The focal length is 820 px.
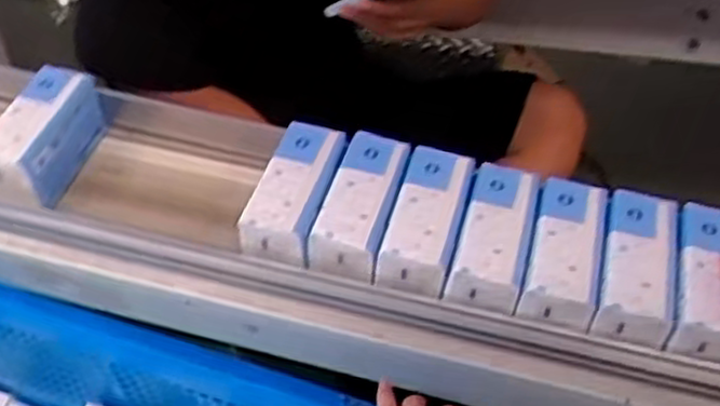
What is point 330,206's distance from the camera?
2.542 feet

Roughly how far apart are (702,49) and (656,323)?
919mm

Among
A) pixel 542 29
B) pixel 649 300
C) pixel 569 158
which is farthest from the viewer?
pixel 542 29

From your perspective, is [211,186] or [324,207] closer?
[324,207]

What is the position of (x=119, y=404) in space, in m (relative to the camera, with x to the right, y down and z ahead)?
(-0.266, 0.222, 0.901)

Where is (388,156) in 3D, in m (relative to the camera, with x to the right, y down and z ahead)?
(0.028, -0.047, 0.824)

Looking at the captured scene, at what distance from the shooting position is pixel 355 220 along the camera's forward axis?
30.02 inches

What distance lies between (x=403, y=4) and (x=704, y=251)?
0.379 m

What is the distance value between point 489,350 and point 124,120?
0.486 metres

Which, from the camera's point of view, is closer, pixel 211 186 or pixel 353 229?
pixel 353 229

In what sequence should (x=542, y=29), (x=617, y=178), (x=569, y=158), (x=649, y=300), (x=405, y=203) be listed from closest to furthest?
1. (x=649, y=300)
2. (x=405, y=203)
3. (x=569, y=158)
4. (x=542, y=29)
5. (x=617, y=178)

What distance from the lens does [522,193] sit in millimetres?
792

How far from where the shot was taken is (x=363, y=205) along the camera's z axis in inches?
30.63

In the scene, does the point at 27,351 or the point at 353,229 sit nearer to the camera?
the point at 353,229

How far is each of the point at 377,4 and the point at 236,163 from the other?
0.820 ft

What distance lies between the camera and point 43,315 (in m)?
0.817

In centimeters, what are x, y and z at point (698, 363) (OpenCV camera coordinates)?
(29.7, 14.0, 71.5)

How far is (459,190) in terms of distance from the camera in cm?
79.6

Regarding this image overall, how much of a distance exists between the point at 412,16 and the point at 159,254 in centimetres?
36.3

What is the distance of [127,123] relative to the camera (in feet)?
3.076

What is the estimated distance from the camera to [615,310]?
0.707 meters

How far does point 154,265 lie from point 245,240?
10.1cm

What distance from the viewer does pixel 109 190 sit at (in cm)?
90.6
